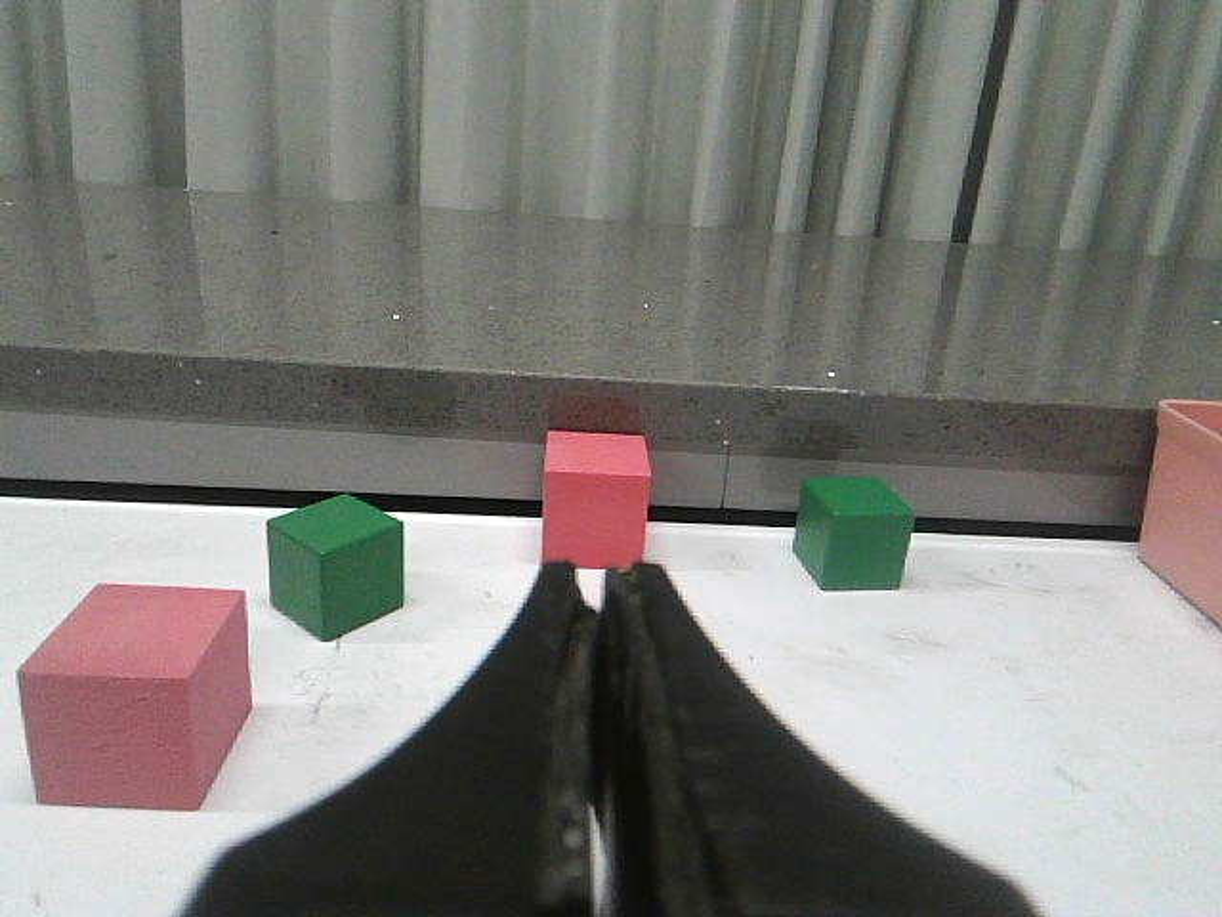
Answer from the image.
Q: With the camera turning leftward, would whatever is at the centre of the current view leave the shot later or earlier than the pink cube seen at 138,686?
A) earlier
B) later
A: A
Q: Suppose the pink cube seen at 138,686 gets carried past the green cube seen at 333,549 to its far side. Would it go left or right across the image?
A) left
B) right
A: B
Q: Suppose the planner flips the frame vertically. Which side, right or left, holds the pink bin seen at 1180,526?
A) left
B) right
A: B
